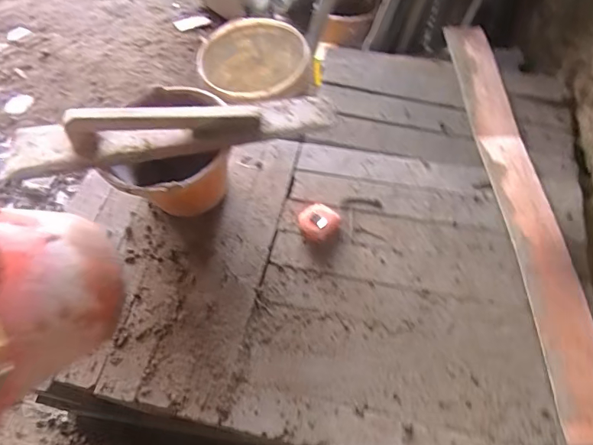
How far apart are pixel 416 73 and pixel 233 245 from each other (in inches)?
24.25

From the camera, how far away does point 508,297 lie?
0.747 meters

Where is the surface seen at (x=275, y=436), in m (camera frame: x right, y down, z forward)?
(-0.032, 0.337, 0.689)

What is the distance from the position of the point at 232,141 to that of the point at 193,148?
0.072 m

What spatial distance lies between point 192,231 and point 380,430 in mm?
514

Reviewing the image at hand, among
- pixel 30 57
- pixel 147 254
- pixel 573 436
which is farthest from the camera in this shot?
pixel 30 57

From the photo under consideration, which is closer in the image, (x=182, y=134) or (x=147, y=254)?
(x=182, y=134)

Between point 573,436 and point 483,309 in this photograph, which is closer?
point 573,436

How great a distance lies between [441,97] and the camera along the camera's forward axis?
3.246 feet

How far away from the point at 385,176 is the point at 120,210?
1.838 ft

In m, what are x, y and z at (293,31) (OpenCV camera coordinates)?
(-0.006, -0.526, 1.202)

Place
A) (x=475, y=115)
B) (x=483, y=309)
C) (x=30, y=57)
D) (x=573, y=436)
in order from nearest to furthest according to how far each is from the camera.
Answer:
(x=573, y=436)
(x=483, y=309)
(x=475, y=115)
(x=30, y=57)

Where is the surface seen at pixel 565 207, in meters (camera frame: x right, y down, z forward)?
(0.531, -0.030, 0.831)

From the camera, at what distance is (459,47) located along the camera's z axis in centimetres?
108.4

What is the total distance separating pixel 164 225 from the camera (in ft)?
2.958

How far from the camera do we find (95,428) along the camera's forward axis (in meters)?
1.055

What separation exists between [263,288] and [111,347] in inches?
11.00

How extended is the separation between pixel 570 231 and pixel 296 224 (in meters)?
0.538

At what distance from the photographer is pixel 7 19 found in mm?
2006

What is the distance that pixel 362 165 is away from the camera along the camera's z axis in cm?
92.6

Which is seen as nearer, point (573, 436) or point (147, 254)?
point (573, 436)

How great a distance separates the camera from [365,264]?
0.820m

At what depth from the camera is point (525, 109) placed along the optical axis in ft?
3.101
